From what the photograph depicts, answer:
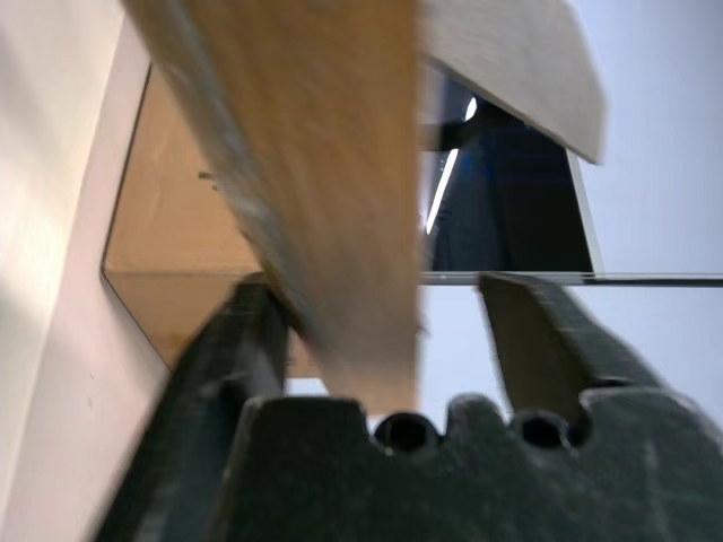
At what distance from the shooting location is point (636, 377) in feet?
0.222

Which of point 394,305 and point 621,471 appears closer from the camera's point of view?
point 621,471

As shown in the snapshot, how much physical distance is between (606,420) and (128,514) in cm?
6.4

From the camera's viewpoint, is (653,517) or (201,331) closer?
(653,517)

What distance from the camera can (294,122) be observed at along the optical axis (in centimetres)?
6.3

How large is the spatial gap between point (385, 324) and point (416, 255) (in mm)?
22

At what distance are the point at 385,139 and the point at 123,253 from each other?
0.249m

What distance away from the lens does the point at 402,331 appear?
0.301 ft

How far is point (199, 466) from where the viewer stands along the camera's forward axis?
66 millimetres

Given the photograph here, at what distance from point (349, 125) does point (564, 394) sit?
5.3cm

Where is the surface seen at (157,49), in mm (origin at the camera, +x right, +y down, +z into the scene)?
(-26, -30, 59)

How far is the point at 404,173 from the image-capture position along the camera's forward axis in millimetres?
66

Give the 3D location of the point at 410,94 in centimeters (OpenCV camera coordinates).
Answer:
(0.7, -2.3, 5.8)

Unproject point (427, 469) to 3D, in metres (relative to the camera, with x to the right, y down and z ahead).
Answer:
(0.009, 0.024, 0.054)

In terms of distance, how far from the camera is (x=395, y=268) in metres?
0.075

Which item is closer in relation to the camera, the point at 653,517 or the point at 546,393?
the point at 653,517

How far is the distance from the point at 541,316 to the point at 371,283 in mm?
31

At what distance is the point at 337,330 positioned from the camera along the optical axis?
3.59 inches

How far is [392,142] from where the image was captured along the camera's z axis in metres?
0.064

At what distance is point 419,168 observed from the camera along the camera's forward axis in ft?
0.215
